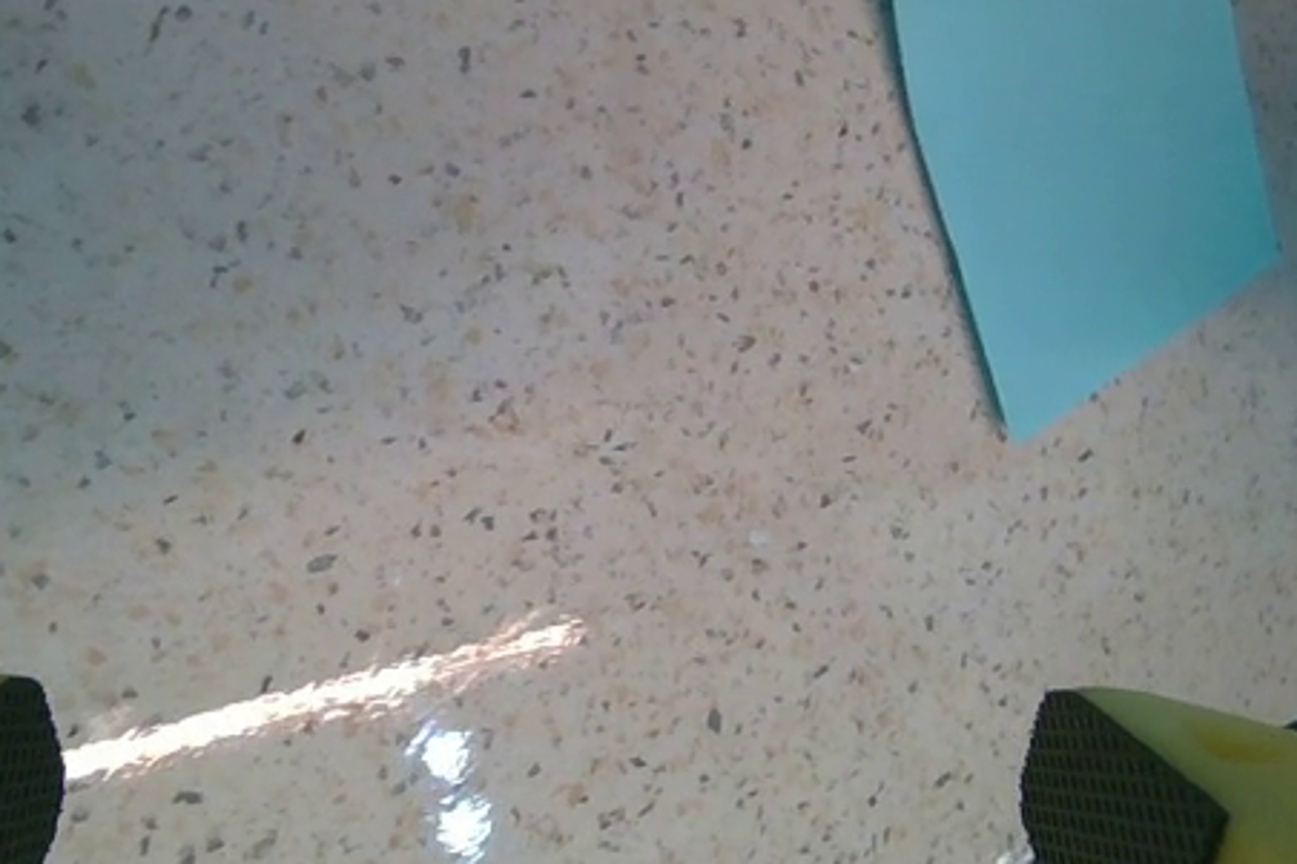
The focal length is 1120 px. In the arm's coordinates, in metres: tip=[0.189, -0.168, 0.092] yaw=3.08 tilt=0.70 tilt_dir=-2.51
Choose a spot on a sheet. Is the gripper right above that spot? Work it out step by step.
Sheet: pixel (1057, 10)
Spot straight below the gripper: (230, 532)
Error right in the image ≈ 0.192 m
Error up in the image ≈ 0.099 m
Image right, in the arm's axes = (cos(yaw), sin(yaw)) = (cos(3.08), sin(3.08)) = (-0.998, 0.062)
Image up, in the arm's axes = (-sin(yaw), cos(yaw)) = (-0.062, -0.998)
Move = error right × image right + error up × image up = 0.192 × (-0.998, 0.062) + 0.099 × (-0.062, -0.998) = (-0.198, -0.087) m
Goal = tip + move = (0.189, -0.168) + (-0.198, -0.087) = (-0.009, -0.255) m
Length of the move = √((-0.198)² + (-0.087)²) = 0.216 m
Lined up (within 0.02 m)? 0.216 ≥ 0.02, so no
